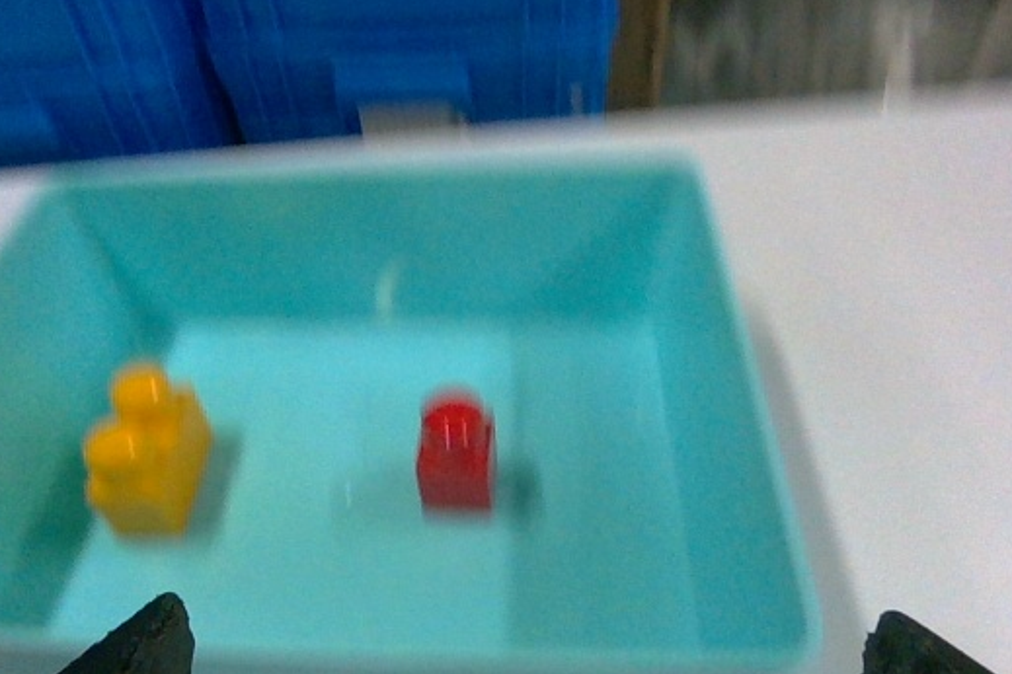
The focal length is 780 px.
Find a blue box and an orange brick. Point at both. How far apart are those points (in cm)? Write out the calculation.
Blue box: at (736, 380), depth: about 27.0 cm
Orange brick: at (145, 456), depth: about 32.2 cm
Offset across the image: about 22.7 cm
Depth offset = 32.2 - 27.0 = 5.2 cm
Distance = sqrt(offset across the image^2 + depth offset^2) = sqrt(22.7^2 + 5.2^2) = 23.3 cm
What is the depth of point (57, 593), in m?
0.330
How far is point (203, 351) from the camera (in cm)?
40.5
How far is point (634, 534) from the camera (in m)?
0.323
